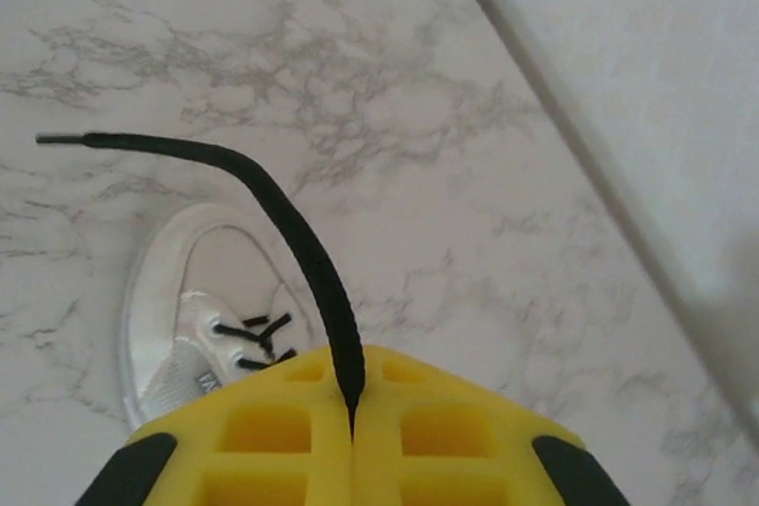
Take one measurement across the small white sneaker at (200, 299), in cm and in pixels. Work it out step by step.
True size ≈ 8.2 cm
Opposite edges: (121, 336), (275, 265)
Size in pixels = √((275 − 121)² + (336 − 265)²) = 170 px
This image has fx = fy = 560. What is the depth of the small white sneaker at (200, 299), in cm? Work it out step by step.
Distance = focal length × true size ÷ size in pixels = 560 × 8.2 ÷ 170 = 27.0 cm
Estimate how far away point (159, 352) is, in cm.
24.9
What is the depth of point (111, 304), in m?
0.288
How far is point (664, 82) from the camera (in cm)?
59.7
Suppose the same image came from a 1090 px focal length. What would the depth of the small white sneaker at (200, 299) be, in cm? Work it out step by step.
Distance = focal length × true size ÷ size in pixels = 1090 × 8.2 ÷ 170 = 52.6 cm
